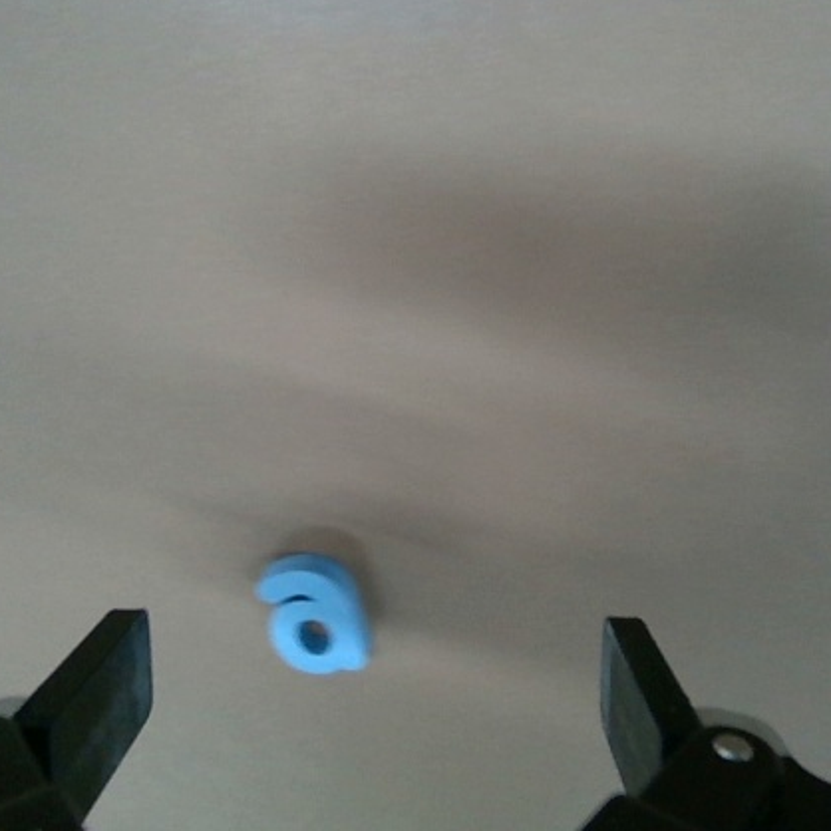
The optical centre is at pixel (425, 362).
Input: xyz of the blue letter relative to the camera, in centimeters, axes x right, y down, z forward.
Output: [-2.9, 6.7, 20.2]
